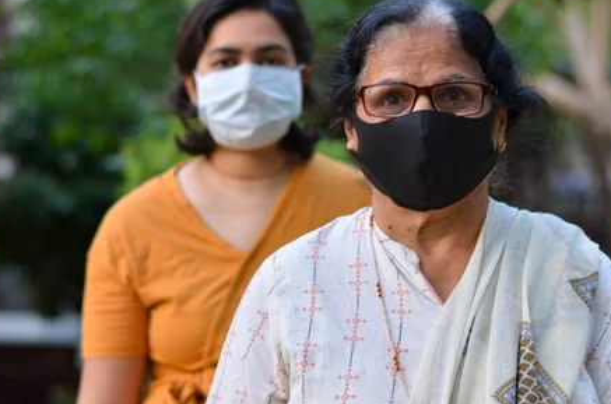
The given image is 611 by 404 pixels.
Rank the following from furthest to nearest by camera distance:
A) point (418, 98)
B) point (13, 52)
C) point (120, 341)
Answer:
point (13, 52)
point (120, 341)
point (418, 98)

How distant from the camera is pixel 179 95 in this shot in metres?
3.76

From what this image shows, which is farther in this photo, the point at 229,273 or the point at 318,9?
the point at 318,9

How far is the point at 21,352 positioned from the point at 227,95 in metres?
8.60

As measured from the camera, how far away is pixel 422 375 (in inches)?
90.4

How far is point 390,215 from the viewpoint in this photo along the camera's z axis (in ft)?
8.15

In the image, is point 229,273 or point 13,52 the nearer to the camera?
point 229,273

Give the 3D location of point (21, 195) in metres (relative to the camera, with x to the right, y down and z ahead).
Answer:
(-2.06, -0.05, 10.66)

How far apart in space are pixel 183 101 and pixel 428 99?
4.74 feet

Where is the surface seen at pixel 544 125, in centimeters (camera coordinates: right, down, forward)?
(45, -14, 278)

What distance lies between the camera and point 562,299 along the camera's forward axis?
2.36 m

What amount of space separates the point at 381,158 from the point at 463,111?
0.52ft

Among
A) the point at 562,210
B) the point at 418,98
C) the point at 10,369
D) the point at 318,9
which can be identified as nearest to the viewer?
the point at 418,98

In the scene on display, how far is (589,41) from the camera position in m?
10.9

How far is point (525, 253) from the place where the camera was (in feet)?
7.90

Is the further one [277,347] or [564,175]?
[564,175]

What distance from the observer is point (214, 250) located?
3.31 meters

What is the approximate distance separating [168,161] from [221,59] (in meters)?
2.61

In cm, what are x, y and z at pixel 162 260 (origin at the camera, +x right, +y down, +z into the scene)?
(-32, 13, 330)

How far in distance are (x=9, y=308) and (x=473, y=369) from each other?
1687 cm

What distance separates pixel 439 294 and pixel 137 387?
1111mm

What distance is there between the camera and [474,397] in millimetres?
2288

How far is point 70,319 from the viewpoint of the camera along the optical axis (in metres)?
11.6
